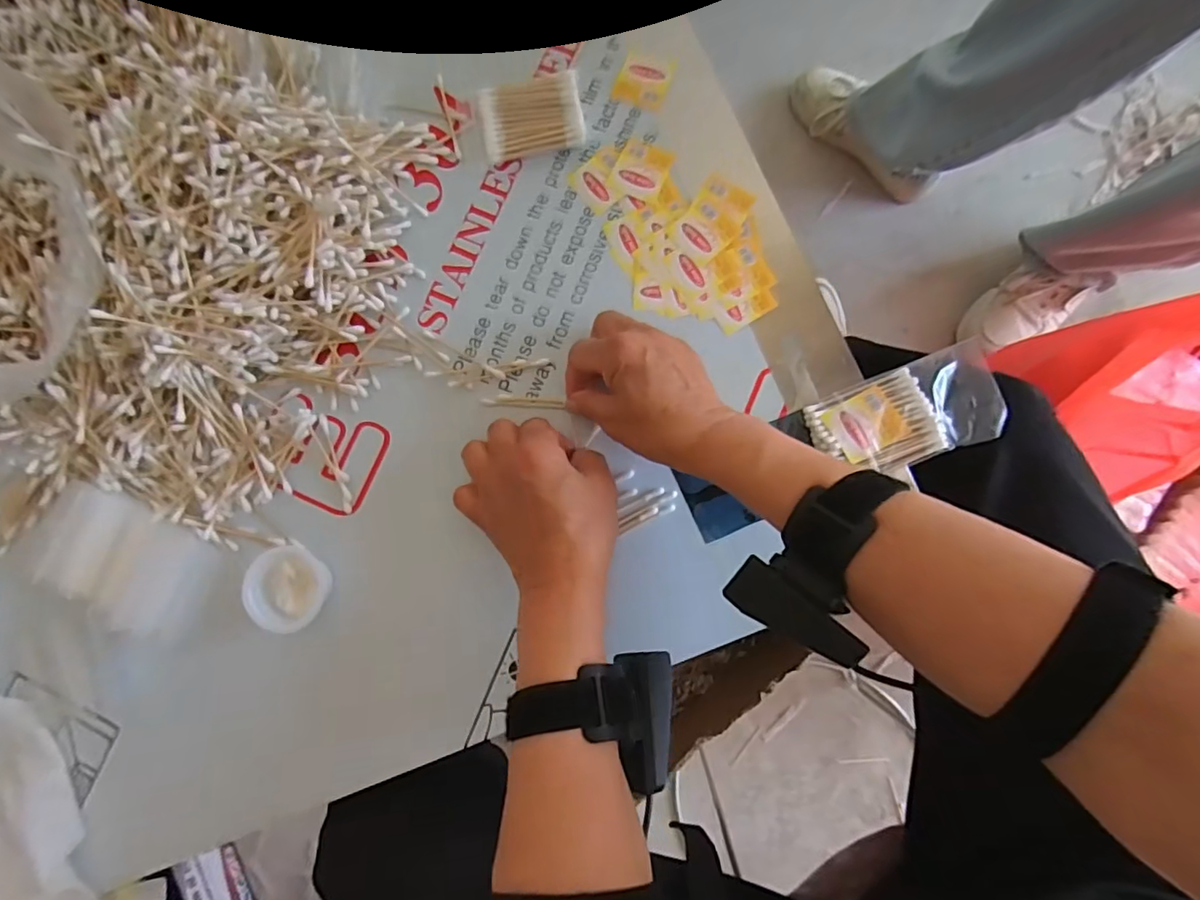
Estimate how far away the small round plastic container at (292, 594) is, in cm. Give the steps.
Edge pixels: (240, 589), (331, 589)
Real size ≈ 6.1 cm
Size in pixels = 331 − 240 = 91 px
Focal length ≈ 560 px
Distance from the camera = focal length × real size / size in pixels = 560 × 6.1 / 91 = 37.5 cm
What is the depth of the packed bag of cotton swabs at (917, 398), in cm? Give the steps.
Edge pixels: (813, 446), (993, 376)
Real size ≈ 12.8 cm
Size in pixels = √((993 − 813)² + (446 − 376)²) = 193 px
Distance from the camera = focal length × real size / size in pixels = 560 × 12.8 / 193 = 37.1 cm
